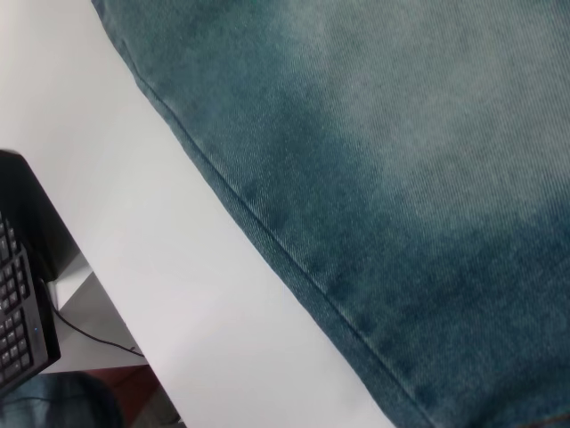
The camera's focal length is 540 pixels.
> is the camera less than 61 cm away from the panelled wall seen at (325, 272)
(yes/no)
I don't see a panelled wall.
> How far back from the lens is the table seen at (179, 268), in cm? Reply in plain English.
It's roughly 29.8 cm from the lens.
